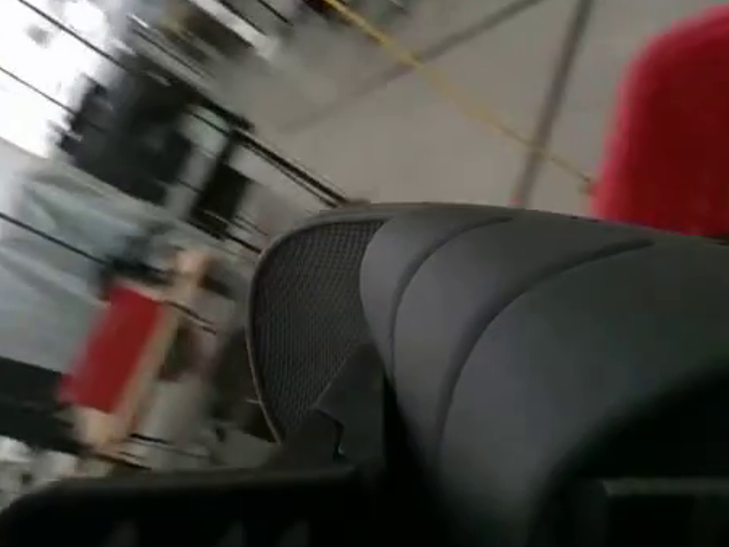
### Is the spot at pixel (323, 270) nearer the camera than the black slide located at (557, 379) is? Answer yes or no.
no

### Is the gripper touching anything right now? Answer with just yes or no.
Yes

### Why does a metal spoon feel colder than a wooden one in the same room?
Metal conducts heat away from your hand faster than wood does.

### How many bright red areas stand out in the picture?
Two

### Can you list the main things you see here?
A black ridged item with a mesh-textured part, red objects, a yellow line, a pale floor, thin dark rods

